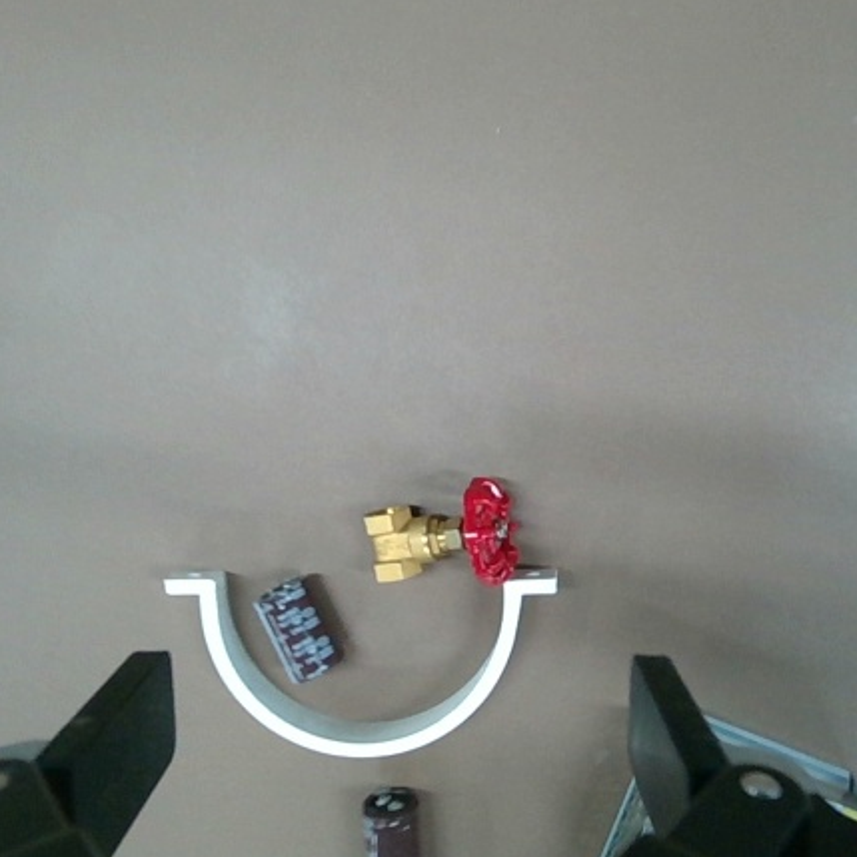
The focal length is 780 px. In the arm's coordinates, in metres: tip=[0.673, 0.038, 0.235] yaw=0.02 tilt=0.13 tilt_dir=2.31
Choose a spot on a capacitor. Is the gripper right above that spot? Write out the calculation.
Capacitor: pixel (388, 830)
Going straight down, the gripper lands at: (464, 542)
Offset right in the picture: about -0.044 m
Offset up in the picture: about -0.150 m
Picture right, in the arm's axes = (cos(yaw), sin(yaw)) = (cos(0.02), sin(0.02)) = (1.000, 0.020)
Picture up, in the arm's axes = (-sin(yaw), cos(yaw)) = (-0.020, 1.000)
Move = offset right * picture right + offset up * picture up = -0.044 * (1.000, 0.020) + (-0.150) * (-0.020, 1.000) = (-0.041, -0.151) m
New position = tip + move = (0.673, 0.038) + (-0.041, -0.151) = (0.632, -0.113) m
Distance to move = sqrt((-0.041)^2 + (-0.151)^2) = 0.156 m
Lined up (within 0.02 m)? 0.156 >= 0.02, so no
